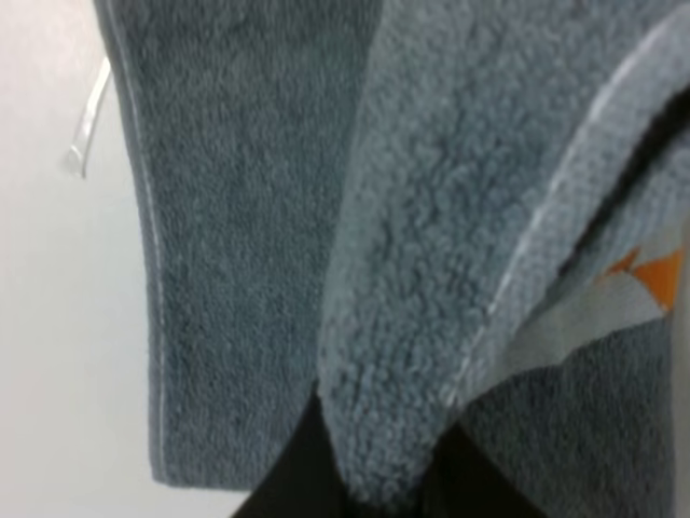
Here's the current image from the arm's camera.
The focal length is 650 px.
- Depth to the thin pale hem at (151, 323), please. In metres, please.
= 0.22
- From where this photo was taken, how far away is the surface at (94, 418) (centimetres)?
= 24
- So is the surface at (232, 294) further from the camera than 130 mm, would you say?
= Yes.
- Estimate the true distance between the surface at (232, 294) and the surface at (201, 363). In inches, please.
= 1
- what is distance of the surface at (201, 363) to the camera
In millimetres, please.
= 222
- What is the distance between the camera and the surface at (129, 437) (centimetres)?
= 24
